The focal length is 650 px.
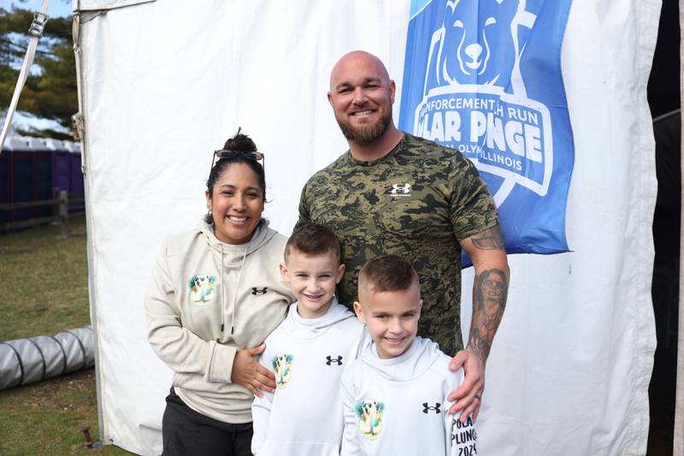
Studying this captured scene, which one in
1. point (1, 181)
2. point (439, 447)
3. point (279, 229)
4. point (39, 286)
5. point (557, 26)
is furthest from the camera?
point (1, 181)

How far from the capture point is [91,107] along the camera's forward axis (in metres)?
3.83

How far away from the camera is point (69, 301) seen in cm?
805

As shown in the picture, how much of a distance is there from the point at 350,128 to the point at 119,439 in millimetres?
2988

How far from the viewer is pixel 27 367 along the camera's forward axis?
5094 millimetres

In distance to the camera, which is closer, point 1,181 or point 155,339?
point 155,339

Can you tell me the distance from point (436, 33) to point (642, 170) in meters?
1.16

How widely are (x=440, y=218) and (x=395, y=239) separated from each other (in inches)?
6.1

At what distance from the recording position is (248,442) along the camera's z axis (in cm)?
211

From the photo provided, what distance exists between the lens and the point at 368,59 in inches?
82.7

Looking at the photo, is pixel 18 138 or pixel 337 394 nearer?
pixel 337 394

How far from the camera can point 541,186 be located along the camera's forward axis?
2.89 metres

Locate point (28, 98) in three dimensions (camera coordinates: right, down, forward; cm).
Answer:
(-760, -313, 1588)

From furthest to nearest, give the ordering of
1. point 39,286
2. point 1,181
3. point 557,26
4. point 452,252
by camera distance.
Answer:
1. point 1,181
2. point 39,286
3. point 557,26
4. point 452,252

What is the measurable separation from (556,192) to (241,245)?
151cm

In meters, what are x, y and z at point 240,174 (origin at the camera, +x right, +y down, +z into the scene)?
(-0.32, -0.17, 2.07)

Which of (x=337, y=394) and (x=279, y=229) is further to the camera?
(x=279, y=229)

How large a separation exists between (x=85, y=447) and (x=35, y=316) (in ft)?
11.8

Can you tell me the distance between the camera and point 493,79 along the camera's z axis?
9.68 feet

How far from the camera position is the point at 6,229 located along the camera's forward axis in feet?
45.2

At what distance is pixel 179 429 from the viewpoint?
2123 mm

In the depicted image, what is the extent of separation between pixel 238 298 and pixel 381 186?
1.86ft

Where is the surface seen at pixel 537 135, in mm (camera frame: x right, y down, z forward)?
(869, -411, 2912)
